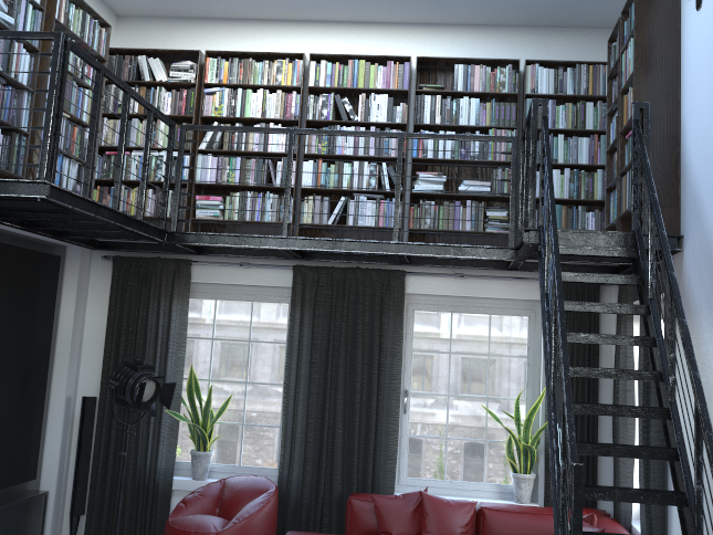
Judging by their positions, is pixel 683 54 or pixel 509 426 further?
pixel 509 426

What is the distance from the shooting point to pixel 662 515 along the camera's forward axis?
20.3ft

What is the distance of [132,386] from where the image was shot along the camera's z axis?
24.5 ft

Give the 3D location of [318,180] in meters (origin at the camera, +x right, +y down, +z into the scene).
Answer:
(-0.31, -0.71, 8.04)

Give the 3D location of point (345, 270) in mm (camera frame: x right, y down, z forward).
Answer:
(-90, 19, 8116)

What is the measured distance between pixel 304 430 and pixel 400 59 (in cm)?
315

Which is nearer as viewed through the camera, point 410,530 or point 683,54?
point 683,54

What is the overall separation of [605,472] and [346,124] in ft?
11.4

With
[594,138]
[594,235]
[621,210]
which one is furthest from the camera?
[594,138]

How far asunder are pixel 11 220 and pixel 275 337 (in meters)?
2.49

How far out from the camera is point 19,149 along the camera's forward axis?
6344 millimetres

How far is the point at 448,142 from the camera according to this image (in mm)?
7954

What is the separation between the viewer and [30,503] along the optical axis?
772 centimetres

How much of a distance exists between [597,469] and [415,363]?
1655 mm

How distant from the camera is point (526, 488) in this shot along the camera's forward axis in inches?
310

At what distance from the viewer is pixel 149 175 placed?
8175 mm

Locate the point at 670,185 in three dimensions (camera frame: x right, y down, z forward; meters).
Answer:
(1.94, -0.51, 6.02)

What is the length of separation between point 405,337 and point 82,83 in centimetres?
329

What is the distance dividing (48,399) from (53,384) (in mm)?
135

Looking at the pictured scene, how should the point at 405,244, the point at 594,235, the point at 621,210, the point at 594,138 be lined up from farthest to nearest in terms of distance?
the point at 594,138 → the point at 405,244 → the point at 621,210 → the point at 594,235

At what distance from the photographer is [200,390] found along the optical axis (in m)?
8.25

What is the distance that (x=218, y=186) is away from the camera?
817 centimetres
